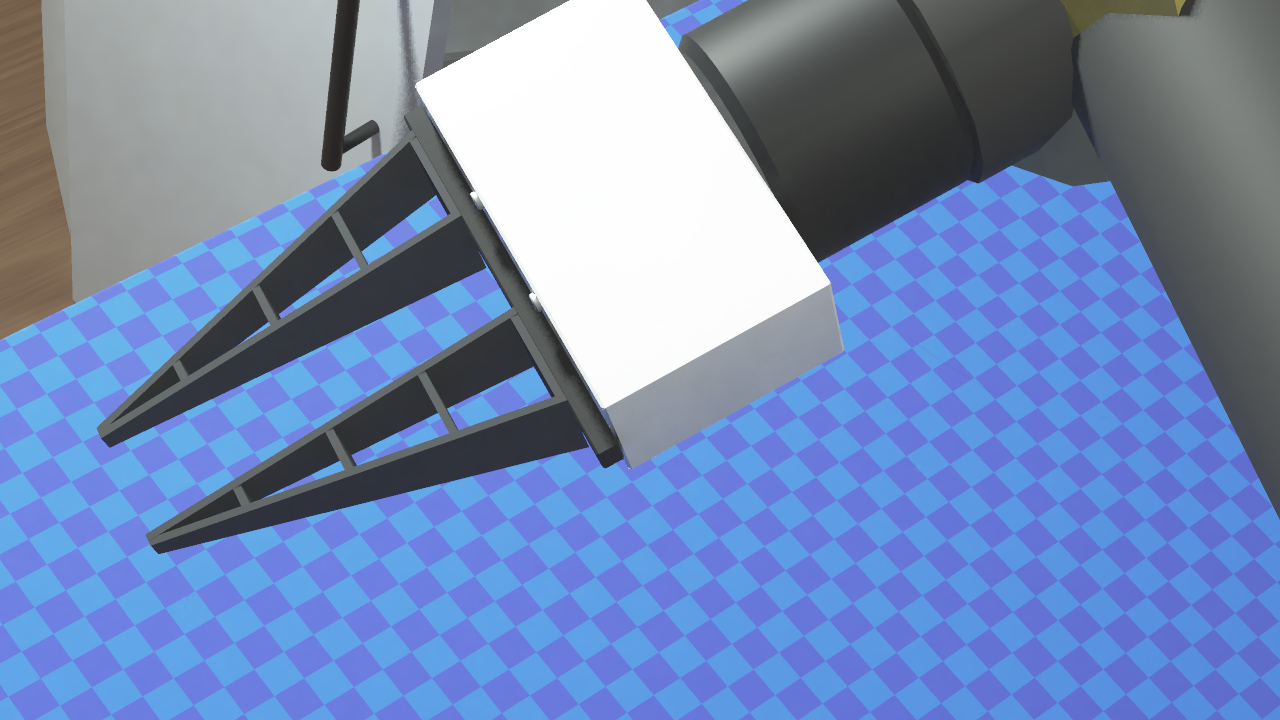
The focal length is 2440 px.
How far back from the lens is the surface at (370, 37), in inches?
About 50.1 inches.
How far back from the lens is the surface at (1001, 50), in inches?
About 23.6 inches.
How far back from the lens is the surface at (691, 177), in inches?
About 23.8 inches.
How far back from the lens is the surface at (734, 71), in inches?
About 23.6 inches.
